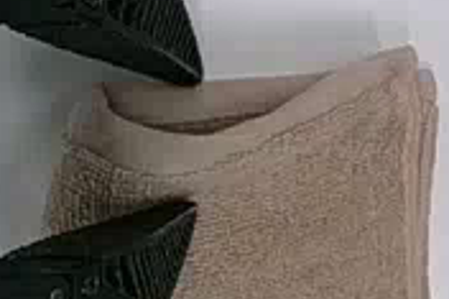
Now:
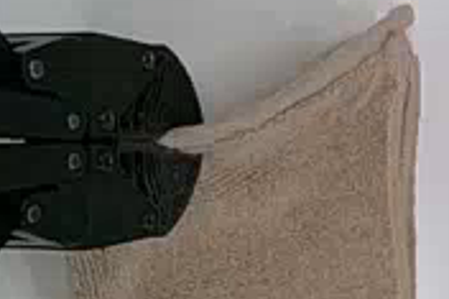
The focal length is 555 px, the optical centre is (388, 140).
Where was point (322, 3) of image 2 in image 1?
[307, 32]
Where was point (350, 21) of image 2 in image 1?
[338, 51]
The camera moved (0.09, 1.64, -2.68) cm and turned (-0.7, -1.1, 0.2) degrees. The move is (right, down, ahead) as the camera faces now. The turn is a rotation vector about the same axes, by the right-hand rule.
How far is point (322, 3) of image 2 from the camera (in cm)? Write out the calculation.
In image 1: (307, 32)
Lens distortion: small
Corrected for the turn = (307, 32) rotated by (0.7, 1.1, -0.2) degrees = (317, 26)
Parallax in y = 26 - 3 = 23 px
Pixels from centre = 26 - 140 = -114 px
Depth = (focal length * move down - pixels from centre * move ahead) / parallax = (555 * 1.64 - (-114) * (-2.68)) / 23 = (910.2 - 305.52) / 23 = 604.68 / 23 = 26.3 cm
